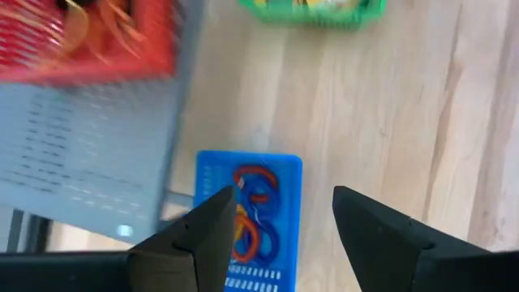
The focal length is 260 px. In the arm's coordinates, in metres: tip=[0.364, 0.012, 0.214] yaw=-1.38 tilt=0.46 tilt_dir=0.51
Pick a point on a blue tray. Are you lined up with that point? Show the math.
Blue tray: pixel (246, 219)
Spot straight below the gripper: (297, 180)
Error right in the picture: about -0.060 m
Error up in the picture: about -0.046 m
Picture right, in the arm's axes = (cos(yaw), sin(yaw)) = (cos(-1.38), sin(-1.38)) = (0.190, -0.982)
Picture up, in the arm's axes = (-sin(yaw), cos(yaw)) = (0.982, 0.190)
Move = error right * picture right + error up * picture up = -0.060 * (0.190, -0.982) + (-0.046) * (0.982, 0.190) = (-0.057, 0.050) m
New position = tip + move = (0.364, 0.012) + (-0.057, 0.050) = (0.307, 0.062) m
Distance to move = sqrt((-0.057)^2 + 0.050^2) = 0.076 m
Lined up (within 0.02 m)? 0.076 >= 0.02, so no
